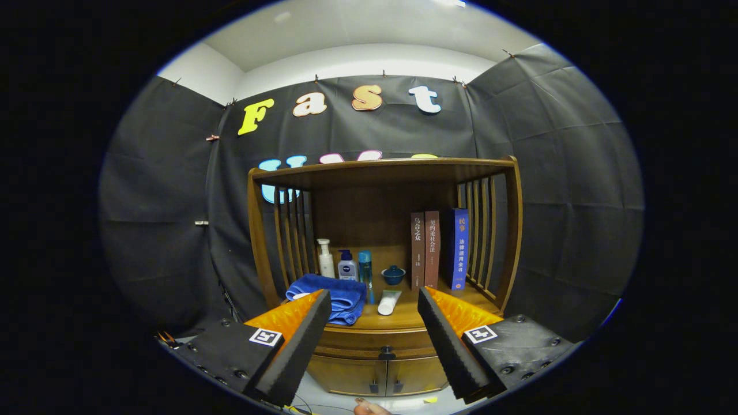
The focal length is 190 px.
Q: quick check: the drawer located at (x=380, y=342) or the white tube located at (x=389, y=301) closer to cam?
A: drawer
Q: Which is nearer to the camera, would you say: the blue towel located at (x=335, y=297) or the spot at (x=486, y=150)?
A: blue towel located at (x=335, y=297)
Q: Depth of the small pot located at (x=393, y=274) from the viewer, in inches? Leave out the unit.
A: 21.8
Q: What depth would a depth sensor at the camera report for the counter located at (x=406, y=317), in inches? Leave out the unit.
A: 14.6
Q: What's the depth to the spot at (x=413, y=319), in inches? Leave out the unit.
A: 14.2
Q: Camera distance of the spot at (x=356, y=316), in inches? Leave out the unit.
A: 14.4
Q: The spot at (x=494, y=128) is how far from the camera, in inches? Leave out the unit.
A: 35.2
Q: Which one's nearer, the spot at (x=358, y=213) or the spot at (x=297, y=127)?
A: spot at (x=358, y=213)
